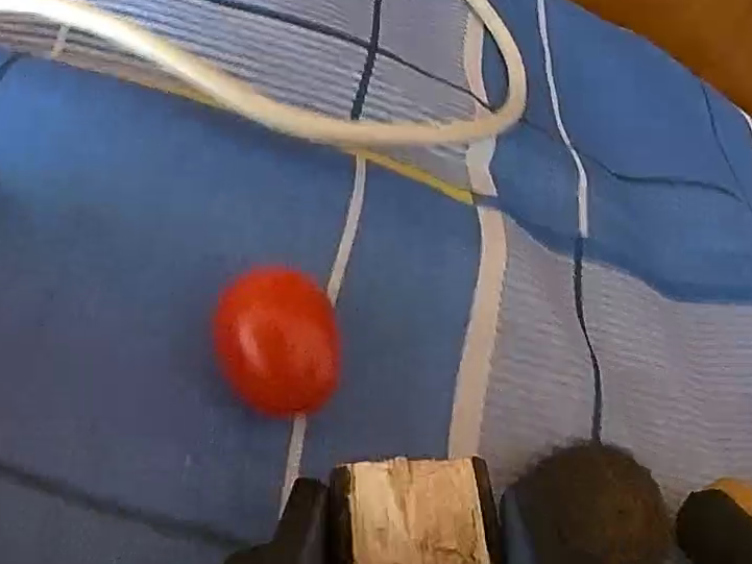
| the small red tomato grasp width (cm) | 2.5 |
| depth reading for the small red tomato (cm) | 12.2 |
